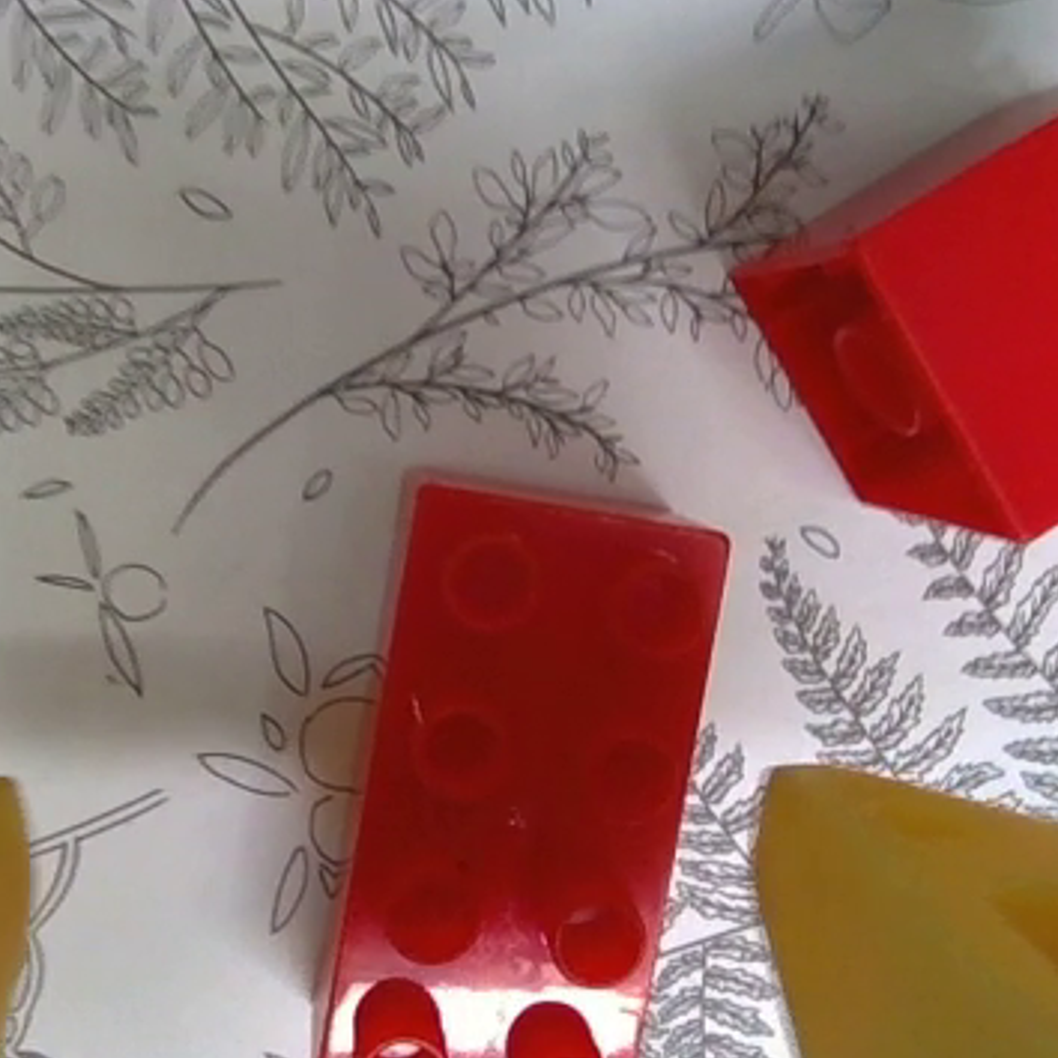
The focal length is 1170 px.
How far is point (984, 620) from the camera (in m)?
0.14
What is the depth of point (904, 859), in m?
0.07
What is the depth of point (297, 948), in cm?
13.2
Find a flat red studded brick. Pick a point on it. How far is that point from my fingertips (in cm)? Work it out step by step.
Where the fingertips would meet: pixel (397, 822), depth: about 9.4 cm
Flat red studded brick: pixel (533, 799), depth: about 11.4 cm
Ahead = object depth - fingertip depth = 11.4 - 9.4 = 2.0 cm
Right of the fingertips: about 1.4 cm
Down from the fingertips: about 0.5 cm
Distance = sqrt(ahead^2 + right^2 + down^2) = sqrt(2.0^2 + 1.4^2 + 0.5^2) = 2.5 cm
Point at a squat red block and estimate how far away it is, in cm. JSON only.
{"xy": [1038, 291], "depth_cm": 10.2}
